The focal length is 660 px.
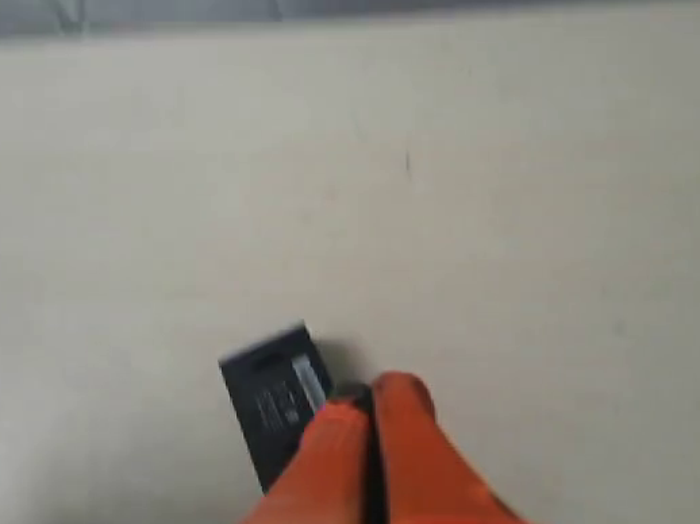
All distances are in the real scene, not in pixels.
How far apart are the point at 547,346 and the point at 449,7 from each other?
0.422 meters

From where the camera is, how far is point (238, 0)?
718 mm

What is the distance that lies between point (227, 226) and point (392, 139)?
0.156 meters

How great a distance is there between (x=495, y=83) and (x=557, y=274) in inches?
8.92

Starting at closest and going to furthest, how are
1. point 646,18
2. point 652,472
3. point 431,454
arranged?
1. point 431,454
2. point 652,472
3. point 646,18

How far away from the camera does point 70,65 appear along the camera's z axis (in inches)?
29.02

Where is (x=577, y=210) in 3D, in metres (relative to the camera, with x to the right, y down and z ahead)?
(0.163, -0.037, 0.473)

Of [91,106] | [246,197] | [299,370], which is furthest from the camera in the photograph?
[91,106]

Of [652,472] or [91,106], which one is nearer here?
[652,472]

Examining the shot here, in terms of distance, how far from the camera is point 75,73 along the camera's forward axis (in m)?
0.725

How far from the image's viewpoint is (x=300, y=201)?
0.526 m

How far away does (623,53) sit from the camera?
1.929 feet

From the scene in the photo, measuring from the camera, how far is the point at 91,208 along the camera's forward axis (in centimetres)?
56.0

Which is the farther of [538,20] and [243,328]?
[538,20]

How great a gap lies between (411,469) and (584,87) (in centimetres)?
54.5

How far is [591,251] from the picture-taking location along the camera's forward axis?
446mm

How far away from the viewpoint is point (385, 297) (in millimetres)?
448

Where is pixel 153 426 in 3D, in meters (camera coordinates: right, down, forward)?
(-0.119, 0.100, 0.412)

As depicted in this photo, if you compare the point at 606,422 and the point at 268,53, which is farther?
the point at 268,53

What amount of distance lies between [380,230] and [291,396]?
15.8 centimetres

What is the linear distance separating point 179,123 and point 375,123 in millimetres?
188

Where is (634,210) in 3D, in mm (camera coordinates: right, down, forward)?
(200, -37, 465)

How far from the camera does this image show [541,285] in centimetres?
43.4
